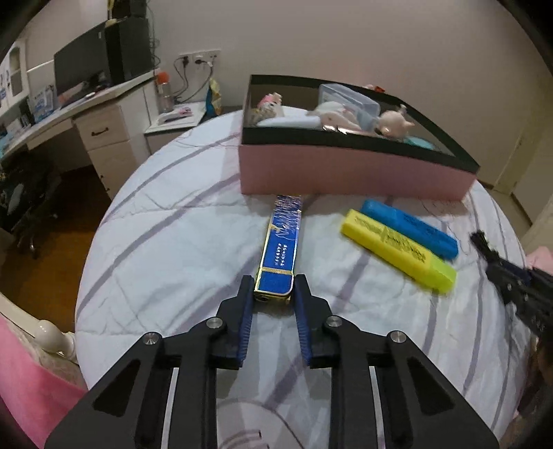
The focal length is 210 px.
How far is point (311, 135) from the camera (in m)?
0.14
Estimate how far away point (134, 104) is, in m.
0.73
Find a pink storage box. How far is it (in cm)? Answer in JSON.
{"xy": [346, 171], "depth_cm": 16.3}
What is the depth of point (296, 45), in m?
0.88
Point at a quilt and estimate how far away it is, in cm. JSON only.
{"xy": [180, 249], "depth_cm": 13.2}
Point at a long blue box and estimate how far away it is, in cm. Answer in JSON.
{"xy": [281, 250], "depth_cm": 12.8}
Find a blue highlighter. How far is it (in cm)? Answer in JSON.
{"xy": [410, 228], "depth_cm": 14.2}
